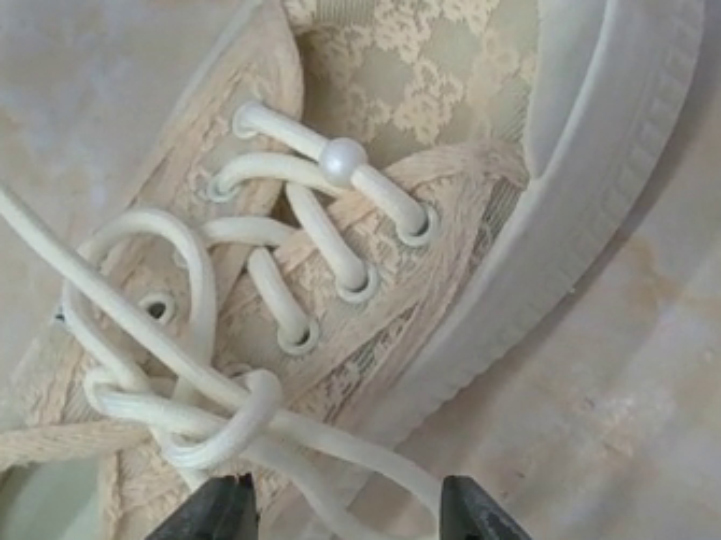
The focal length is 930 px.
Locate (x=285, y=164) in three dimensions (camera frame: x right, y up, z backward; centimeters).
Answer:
(-1.5, 2.1, -19.3)

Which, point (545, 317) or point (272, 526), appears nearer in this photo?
point (272, 526)

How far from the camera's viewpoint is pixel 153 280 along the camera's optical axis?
0.634 ft

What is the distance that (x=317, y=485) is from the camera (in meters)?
0.184

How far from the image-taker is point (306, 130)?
19.1cm

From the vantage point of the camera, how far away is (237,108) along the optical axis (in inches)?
8.19

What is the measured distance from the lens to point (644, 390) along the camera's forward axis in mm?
208

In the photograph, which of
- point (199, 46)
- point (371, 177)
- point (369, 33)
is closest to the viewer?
point (371, 177)

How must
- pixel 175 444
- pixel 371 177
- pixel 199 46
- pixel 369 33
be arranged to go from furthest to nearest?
1. pixel 199 46
2. pixel 369 33
3. pixel 371 177
4. pixel 175 444

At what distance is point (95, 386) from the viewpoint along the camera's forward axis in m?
0.178

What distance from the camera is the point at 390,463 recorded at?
0.600 ft

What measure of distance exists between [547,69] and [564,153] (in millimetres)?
16

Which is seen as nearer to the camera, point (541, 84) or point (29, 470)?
point (541, 84)

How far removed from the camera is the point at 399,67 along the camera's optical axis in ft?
0.682

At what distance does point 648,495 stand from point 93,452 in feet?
0.394

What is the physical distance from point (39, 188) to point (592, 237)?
6.89 inches

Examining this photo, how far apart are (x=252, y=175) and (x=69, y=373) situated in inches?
2.17

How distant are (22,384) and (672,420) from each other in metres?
0.141

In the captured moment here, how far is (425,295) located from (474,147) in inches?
1.19

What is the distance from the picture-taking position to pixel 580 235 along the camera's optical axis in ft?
0.643

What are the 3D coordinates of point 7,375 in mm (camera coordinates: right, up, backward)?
(-109, -33, -285)

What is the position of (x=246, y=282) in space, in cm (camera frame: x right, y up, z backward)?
(-2.3, -0.3, -19.1)

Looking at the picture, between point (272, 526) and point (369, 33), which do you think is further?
point (369, 33)
